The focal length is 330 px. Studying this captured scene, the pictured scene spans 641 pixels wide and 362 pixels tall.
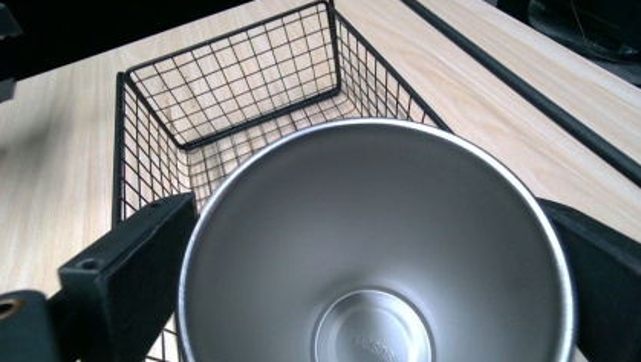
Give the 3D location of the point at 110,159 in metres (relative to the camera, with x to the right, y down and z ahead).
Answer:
(-0.180, -0.018, 0.283)

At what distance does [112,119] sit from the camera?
31.7cm

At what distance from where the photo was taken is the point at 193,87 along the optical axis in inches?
12.93

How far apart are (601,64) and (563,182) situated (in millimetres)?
1377

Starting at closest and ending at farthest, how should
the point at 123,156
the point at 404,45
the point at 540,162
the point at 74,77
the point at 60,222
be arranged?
the point at 123,156, the point at 540,162, the point at 60,222, the point at 404,45, the point at 74,77

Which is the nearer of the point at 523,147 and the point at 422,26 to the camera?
the point at 523,147

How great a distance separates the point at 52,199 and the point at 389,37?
1.092 feet

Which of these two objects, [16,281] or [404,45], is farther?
[404,45]

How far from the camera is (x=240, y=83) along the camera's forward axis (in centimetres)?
32.2

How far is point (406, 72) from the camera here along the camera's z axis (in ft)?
0.97

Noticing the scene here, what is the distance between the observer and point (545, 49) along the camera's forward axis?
0.950 feet

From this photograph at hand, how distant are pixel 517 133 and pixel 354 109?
0.12 meters

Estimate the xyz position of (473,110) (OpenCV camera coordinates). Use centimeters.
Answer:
(11.8, -5.4, 25.6)

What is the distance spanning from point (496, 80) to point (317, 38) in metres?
0.18

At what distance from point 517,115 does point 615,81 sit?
8.6cm

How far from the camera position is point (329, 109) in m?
0.28

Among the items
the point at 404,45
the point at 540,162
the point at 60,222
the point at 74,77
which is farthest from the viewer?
the point at 74,77

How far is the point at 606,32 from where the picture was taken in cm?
121.3

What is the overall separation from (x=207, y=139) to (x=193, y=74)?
0.361ft

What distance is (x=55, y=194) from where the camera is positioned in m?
0.27

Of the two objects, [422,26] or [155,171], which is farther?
[422,26]

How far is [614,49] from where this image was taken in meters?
1.22

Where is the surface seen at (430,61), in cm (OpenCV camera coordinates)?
(10.0, -10.8, 30.0)
